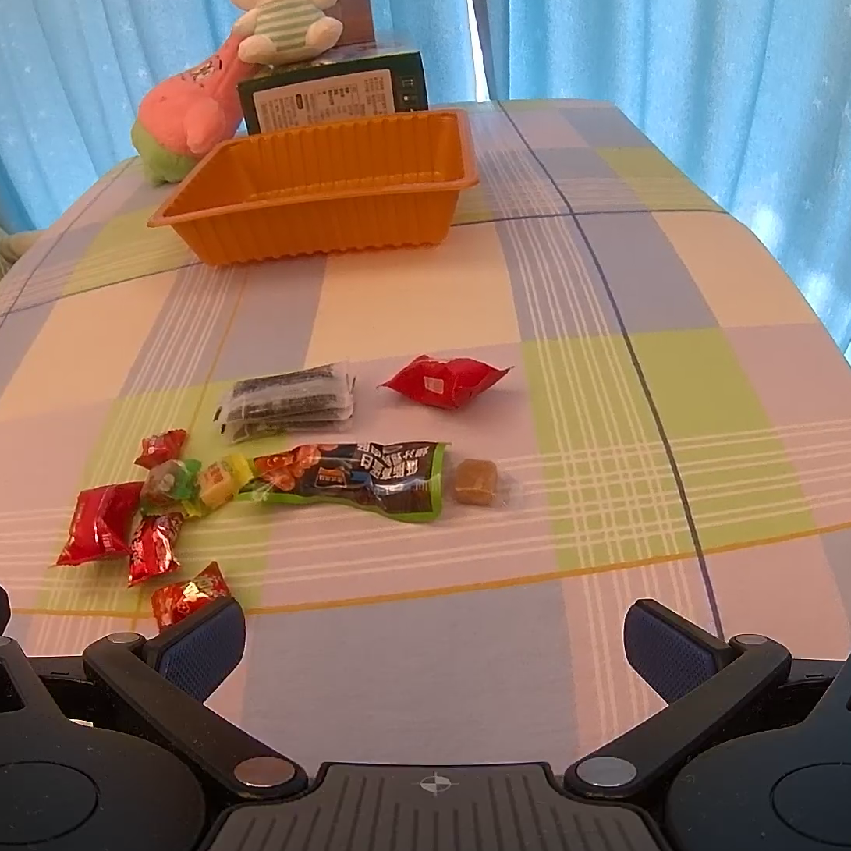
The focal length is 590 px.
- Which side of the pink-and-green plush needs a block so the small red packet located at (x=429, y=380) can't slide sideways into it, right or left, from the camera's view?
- right
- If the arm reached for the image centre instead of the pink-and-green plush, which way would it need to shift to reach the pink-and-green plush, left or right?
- left
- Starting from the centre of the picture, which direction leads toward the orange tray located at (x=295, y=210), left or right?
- left
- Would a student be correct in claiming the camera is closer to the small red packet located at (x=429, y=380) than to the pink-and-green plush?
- yes
